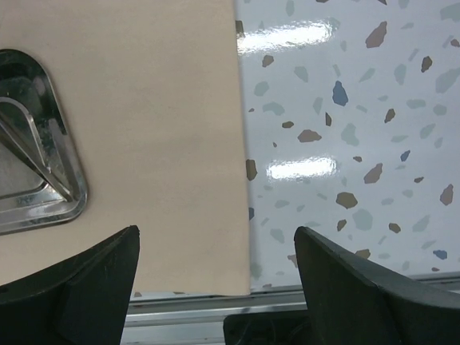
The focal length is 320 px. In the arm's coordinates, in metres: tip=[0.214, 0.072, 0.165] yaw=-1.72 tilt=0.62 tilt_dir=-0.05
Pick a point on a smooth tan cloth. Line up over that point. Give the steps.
Smooth tan cloth: pixel (143, 71)
Spot straight below the gripper: (230, 172)
Error right in the picture ≈ -0.077 m
Error up in the picture ≈ 0.091 m
Picture right, in the arm's axes = (cos(yaw), sin(yaw)) = (cos(-1.72), sin(-1.72)) = (-0.149, -0.989)
Picture up, in the arm's axes = (-sin(yaw), cos(yaw)) = (0.989, -0.149)
Move = error right × picture right + error up × picture up = -0.077 × (-0.149, -0.989) + 0.091 × (0.989, -0.149) = (0.101, 0.063) m
New position = tip + move = (0.214, 0.072) + (0.101, 0.063) = (0.315, 0.135) m
Length of the move = √(0.101² + 0.063²) = 0.119 m
Lined up before moving (within 0.02 m)? 0.119 ≥ 0.02, so no
